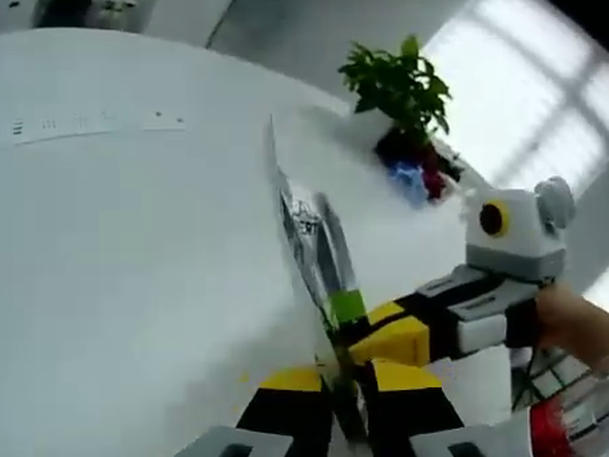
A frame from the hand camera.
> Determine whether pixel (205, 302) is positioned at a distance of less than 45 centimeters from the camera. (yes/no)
yes
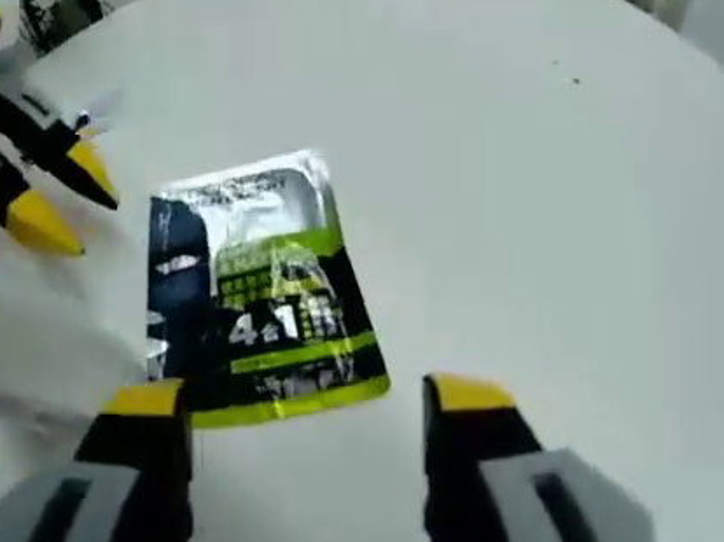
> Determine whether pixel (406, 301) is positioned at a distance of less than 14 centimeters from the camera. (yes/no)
no
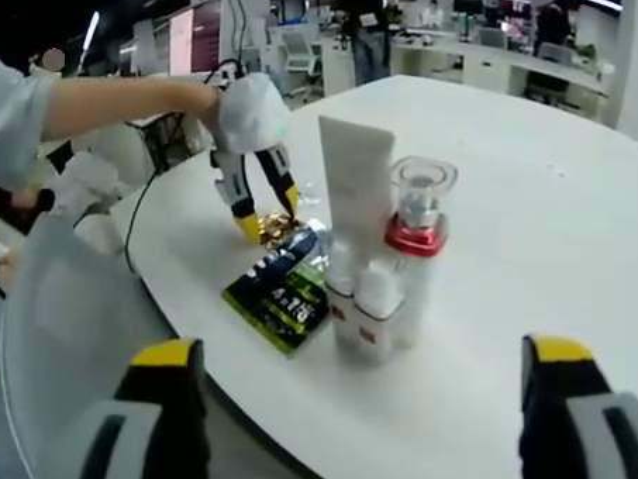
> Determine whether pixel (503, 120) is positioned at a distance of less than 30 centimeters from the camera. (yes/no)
no
